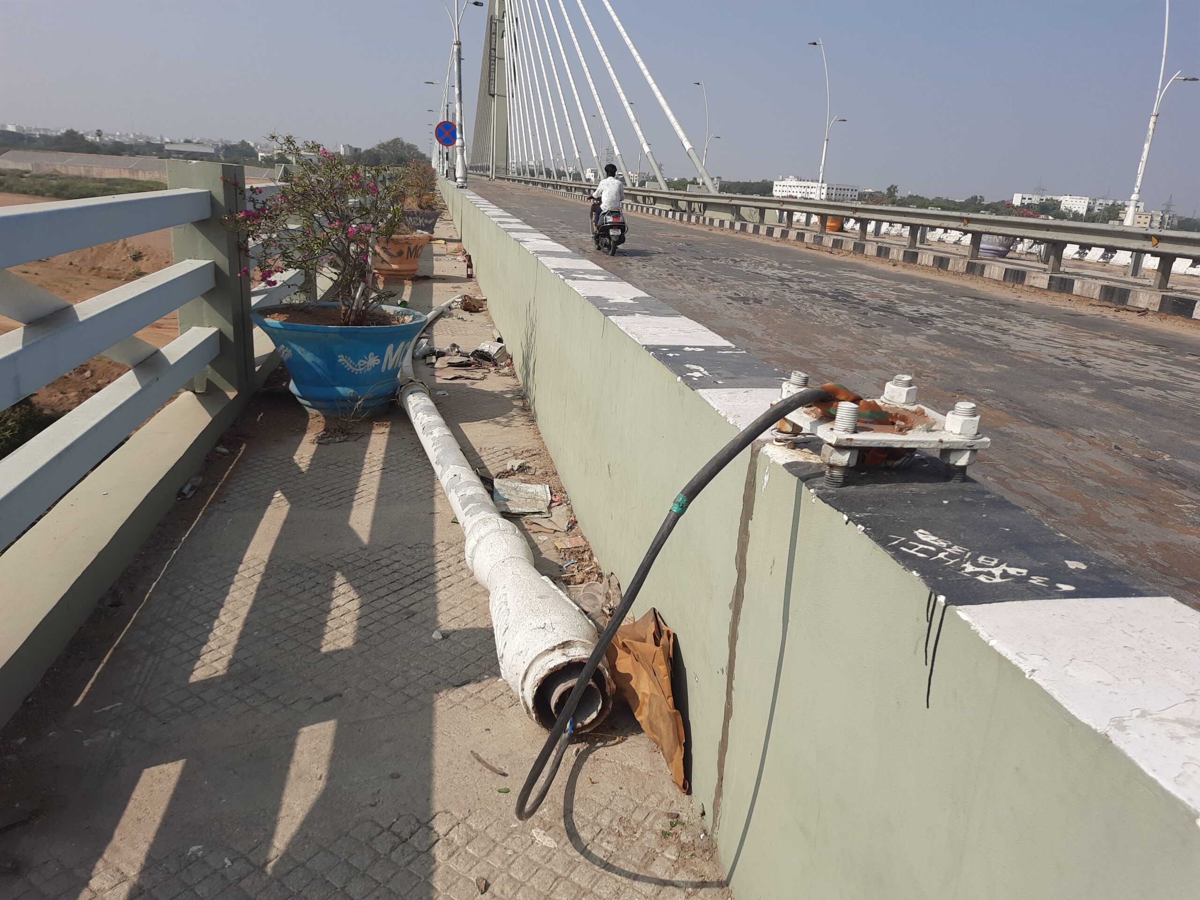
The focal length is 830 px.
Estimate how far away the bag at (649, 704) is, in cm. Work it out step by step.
Edges: (656, 610), (675, 783)
Real size ≈ 43.5 cm
Size in pixels = √((675 − 656)² + (783 − 610)²) = 174 px
Distance = focal length × real size ÷ size in pixels = 830 × 43.5 ÷ 174 = 207.5 cm
